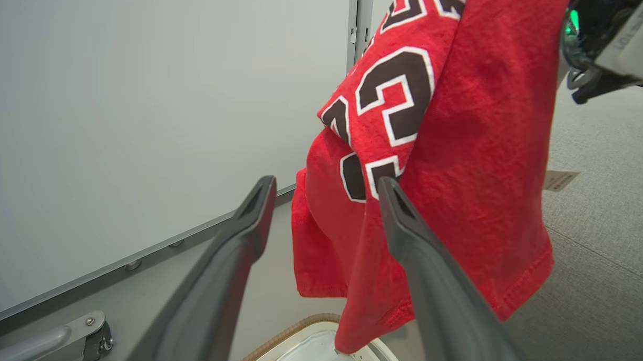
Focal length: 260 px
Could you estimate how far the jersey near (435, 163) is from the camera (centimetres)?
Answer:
Looks like 15.1 cm.
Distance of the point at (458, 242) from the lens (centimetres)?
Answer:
About 16.0 cm from the camera.
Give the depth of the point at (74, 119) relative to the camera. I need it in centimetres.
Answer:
About 40.9 cm from the camera.
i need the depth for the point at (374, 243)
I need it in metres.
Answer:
I'd say 0.133 m.
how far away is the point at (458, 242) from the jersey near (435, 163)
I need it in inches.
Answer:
Somewhere around 2.1 in.
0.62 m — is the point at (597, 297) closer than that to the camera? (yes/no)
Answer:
yes
